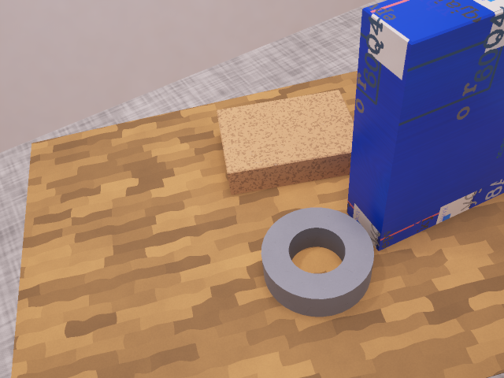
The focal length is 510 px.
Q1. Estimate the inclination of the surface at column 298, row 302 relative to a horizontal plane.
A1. approx. 90 deg

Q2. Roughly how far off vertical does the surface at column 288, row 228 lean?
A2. approx. 90 deg

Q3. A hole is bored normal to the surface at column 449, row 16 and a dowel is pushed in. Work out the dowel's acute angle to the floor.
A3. approx. 90 deg

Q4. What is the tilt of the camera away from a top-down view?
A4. approx. 43 deg

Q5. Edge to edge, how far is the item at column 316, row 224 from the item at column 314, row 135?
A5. approx. 4 centimeters

